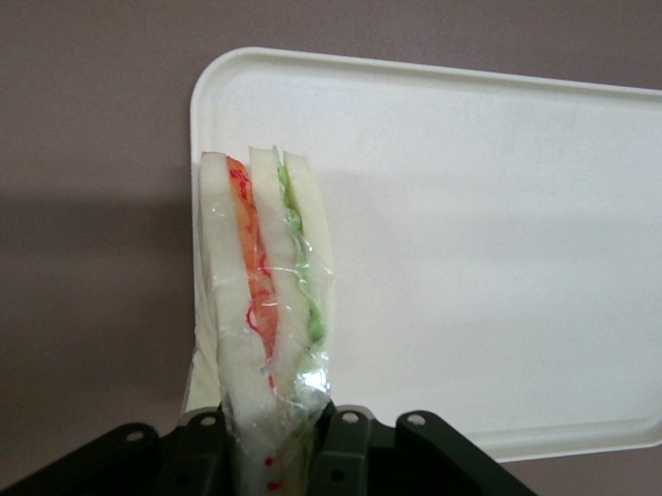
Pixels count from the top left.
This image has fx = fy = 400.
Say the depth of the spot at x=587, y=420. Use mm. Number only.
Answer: 318
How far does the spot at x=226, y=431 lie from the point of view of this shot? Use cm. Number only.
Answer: 10.1
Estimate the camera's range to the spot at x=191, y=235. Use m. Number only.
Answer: 0.231
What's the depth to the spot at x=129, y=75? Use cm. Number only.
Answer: 20.7
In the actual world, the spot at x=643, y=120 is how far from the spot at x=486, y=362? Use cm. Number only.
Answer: 19.4
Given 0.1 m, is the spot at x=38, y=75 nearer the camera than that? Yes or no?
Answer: no
